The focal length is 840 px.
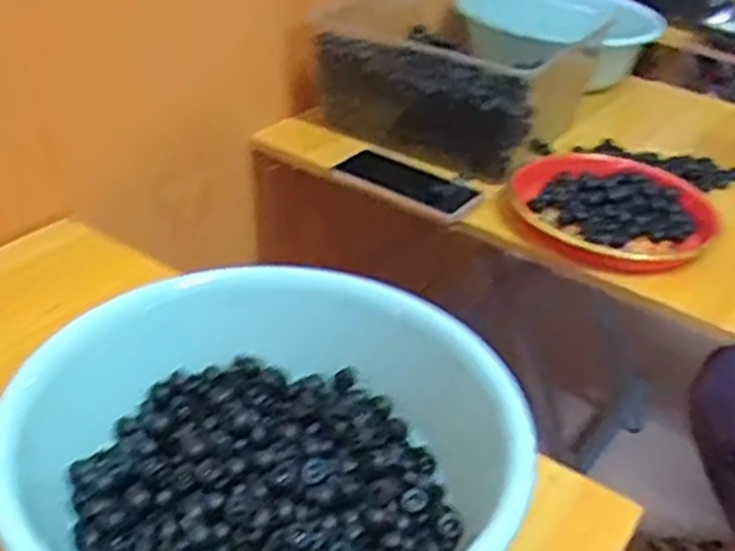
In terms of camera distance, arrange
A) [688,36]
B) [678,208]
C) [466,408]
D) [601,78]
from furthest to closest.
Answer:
1. [688,36]
2. [601,78]
3. [678,208]
4. [466,408]

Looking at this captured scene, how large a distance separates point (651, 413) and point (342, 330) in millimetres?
936

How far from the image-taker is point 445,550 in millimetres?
506

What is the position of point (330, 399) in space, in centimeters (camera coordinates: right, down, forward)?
(-2.7, 9.1, 61.3)

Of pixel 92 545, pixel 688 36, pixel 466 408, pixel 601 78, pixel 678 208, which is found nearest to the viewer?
pixel 92 545

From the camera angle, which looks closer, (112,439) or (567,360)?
(112,439)

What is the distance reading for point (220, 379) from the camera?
61.3 cm

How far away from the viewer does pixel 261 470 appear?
529mm

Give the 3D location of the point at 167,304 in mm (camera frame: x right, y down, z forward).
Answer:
(-136, 20, 571)

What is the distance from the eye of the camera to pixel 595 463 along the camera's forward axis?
1.46m

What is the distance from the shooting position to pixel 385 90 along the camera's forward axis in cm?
96.8

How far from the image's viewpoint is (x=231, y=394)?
1.966 feet

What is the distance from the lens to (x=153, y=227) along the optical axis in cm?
104.6

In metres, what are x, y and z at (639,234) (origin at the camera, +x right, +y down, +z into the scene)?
(0.291, -0.043, 0.894)

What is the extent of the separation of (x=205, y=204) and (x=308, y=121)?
0.546 ft

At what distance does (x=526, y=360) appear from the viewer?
1210 millimetres

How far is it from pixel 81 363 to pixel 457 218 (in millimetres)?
485

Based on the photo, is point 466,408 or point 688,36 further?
point 688,36

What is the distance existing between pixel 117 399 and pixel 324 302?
0.16 meters

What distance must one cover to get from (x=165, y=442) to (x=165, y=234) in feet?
1.74

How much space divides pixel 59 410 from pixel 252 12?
2.382 ft

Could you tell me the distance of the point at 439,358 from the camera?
0.57 meters

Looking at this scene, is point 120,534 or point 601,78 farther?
point 601,78
